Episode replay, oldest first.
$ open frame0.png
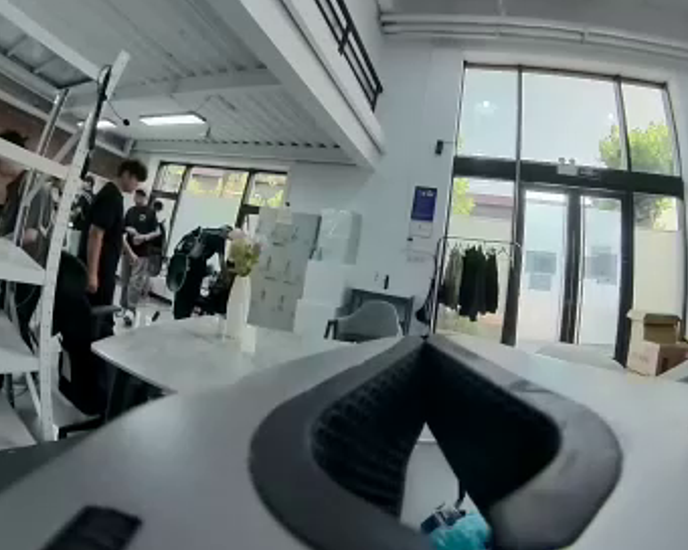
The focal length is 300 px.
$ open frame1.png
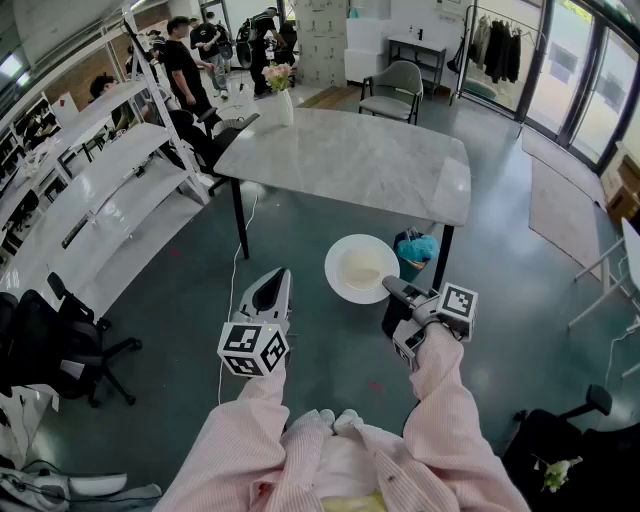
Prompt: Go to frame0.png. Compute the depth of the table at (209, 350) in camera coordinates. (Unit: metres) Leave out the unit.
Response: 0.95

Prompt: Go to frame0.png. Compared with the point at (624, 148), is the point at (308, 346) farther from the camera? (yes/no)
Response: no

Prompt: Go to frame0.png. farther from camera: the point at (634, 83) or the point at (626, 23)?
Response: point at (634, 83)

